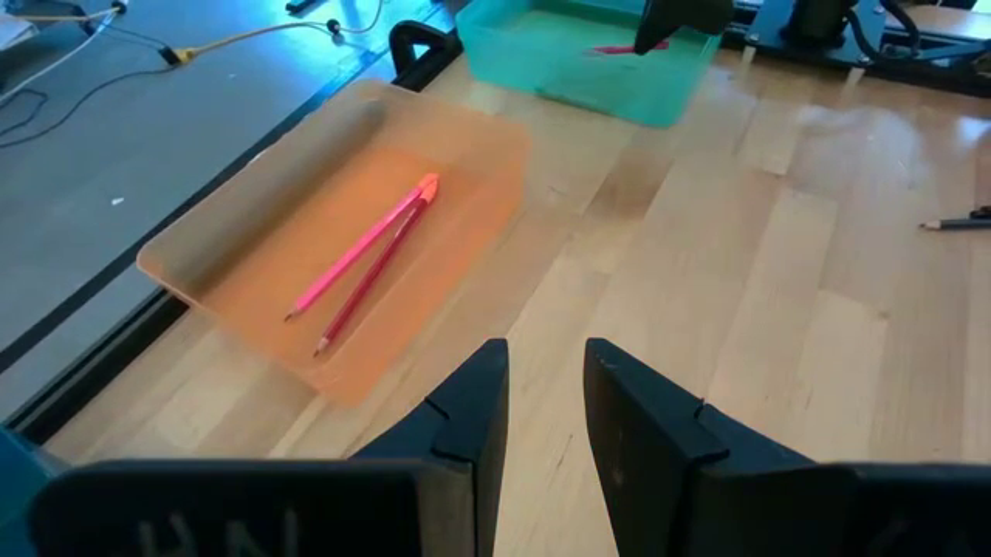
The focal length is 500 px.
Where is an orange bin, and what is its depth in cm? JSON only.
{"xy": [239, 256], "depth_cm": 42.5}
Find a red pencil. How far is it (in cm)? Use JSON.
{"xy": [418, 208], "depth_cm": 44.7}
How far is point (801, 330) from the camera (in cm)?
35.4
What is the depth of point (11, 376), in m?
1.423
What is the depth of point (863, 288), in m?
0.371
